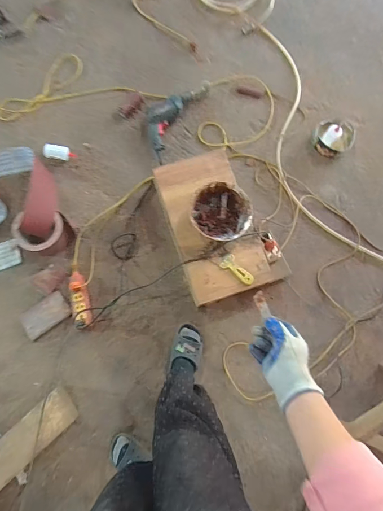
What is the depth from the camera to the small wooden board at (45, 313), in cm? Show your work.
Edges: (24, 330), (66, 301)
Actual size parallel to the image plane ≈ 19.1 cm
Apparent size = √((66 − 24)² + (330 − 301)²) = 51 px
Focal length ≈ 320 px
Distance = focal length × actual size ÷ apparent size = 320 × 19.1 ÷ 51 = 119.8 cm
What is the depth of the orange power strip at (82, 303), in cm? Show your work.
Edges: (75, 270), (84, 328)
Actual size parallel to the image plane ≈ 21.8 cm
Apparent size = √((84 − 75)² + (328 − 270)²) = 59 px
Distance = focal length × actual size ÷ apparent size = 320 × 21.8 ÷ 59 = 118.2 cm
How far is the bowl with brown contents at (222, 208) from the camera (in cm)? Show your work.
Edges: (191, 213), (252, 212)
Actual size parallel to the image plane ≈ 21.5 cm
Apparent size = √((252 − 191)² + (213 − 212)²) = 61 px
Distance = focal length × actual size ÷ apparent size = 320 × 21.5 ÷ 61 = 112.8 cm
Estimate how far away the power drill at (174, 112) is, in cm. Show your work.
Edges: (208, 83), (157, 162)
Actual size parallel to the image plane ≈ 39.0 cm
Apparent size = √((208 − 157)² + (162 − 83)²) = 94 px
Distance = focal length × actual size ÷ apparent size = 320 × 39.0 ÷ 94 = 132.8 cm
